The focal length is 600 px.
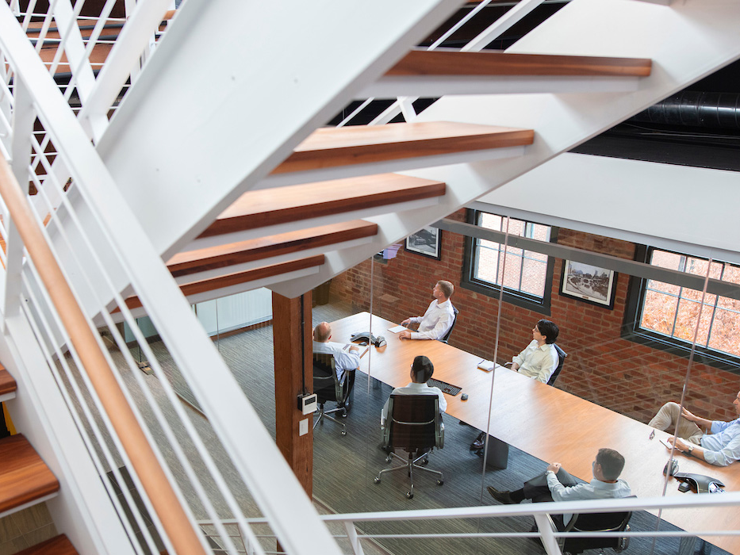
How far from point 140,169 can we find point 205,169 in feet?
0.72

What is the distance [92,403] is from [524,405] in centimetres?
448

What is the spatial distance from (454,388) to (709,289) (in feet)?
5.50

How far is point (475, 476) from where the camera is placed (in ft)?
12.9

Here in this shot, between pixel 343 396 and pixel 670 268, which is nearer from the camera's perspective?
pixel 670 268

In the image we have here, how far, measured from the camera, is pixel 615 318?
3.19 m

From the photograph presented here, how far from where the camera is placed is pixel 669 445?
3052 millimetres

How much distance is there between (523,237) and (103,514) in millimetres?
2740

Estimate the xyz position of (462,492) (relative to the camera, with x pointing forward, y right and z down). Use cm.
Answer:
(401, 61, 143)

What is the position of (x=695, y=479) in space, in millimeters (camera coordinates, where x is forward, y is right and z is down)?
(2991, 1585, 986)

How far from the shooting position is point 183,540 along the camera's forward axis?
0.77 metres

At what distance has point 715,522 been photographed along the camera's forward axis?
296 centimetres

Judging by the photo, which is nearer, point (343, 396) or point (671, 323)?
point (671, 323)

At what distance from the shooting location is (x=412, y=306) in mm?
4168

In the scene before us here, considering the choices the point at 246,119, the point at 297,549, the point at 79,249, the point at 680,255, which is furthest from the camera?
the point at 680,255

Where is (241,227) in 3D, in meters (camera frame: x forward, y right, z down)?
(1.46, -0.32, -0.12)

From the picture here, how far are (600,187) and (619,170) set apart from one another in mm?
131

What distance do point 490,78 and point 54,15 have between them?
98 cm

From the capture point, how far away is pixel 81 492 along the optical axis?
137cm

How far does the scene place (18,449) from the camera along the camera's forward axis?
160 cm

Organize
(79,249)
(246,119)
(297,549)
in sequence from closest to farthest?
(297,549)
(246,119)
(79,249)

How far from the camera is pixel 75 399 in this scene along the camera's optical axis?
5.67m

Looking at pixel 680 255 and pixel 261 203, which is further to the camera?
pixel 680 255
